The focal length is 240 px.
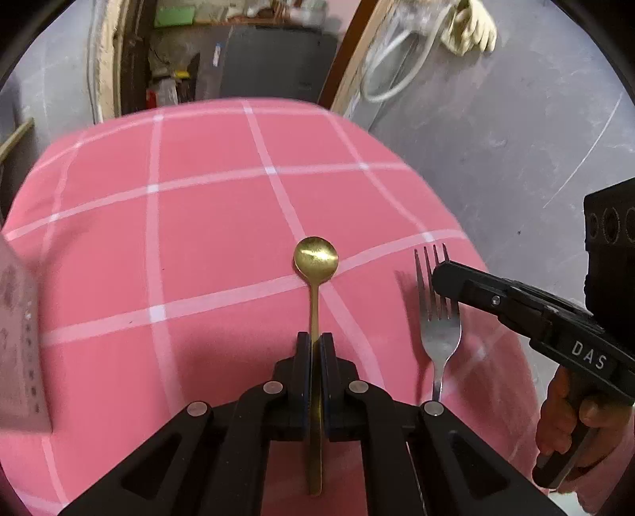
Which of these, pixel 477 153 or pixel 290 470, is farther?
pixel 477 153

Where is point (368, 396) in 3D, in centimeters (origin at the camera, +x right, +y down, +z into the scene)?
(1.9, 4.1, 7.4)

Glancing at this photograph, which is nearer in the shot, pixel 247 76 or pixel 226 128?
pixel 226 128

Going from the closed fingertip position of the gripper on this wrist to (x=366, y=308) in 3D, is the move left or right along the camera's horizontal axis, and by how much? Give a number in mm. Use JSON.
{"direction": "right", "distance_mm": 33}

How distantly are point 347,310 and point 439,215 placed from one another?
16.5 centimetres

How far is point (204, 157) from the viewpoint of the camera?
183 mm

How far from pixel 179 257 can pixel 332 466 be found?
14.8 cm

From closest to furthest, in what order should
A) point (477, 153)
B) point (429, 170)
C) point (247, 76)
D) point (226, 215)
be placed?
point (226, 215), point (477, 153), point (429, 170), point (247, 76)

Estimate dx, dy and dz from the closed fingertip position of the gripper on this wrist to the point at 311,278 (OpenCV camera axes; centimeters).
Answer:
(-0.1, -3.4, 1.7)

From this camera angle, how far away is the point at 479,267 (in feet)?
0.704

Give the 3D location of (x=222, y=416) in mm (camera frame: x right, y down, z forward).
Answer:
(-30, 46, 67)

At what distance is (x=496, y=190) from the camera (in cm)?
45.4

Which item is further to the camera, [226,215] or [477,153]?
[477,153]

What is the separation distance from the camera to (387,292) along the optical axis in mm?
159

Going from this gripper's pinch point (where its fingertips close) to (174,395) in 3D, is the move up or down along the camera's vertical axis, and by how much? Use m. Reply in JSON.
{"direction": "down", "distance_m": 0.024}

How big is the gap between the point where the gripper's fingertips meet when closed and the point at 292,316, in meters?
0.018

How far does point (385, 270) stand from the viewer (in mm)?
168

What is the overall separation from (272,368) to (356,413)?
2.36 inches

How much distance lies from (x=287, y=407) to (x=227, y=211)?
0.140 metres

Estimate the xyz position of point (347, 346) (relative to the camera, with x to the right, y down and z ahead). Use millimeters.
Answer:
(19, 40, 134)

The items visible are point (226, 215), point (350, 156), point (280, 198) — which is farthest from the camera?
point (350, 156)

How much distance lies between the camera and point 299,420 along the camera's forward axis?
0.227 feet

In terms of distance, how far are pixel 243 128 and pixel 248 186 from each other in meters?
0.087

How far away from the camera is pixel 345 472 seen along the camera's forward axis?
9.3 centimetres

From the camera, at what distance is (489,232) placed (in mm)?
503

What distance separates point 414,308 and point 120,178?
0.257 m

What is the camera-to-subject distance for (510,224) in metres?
0.445
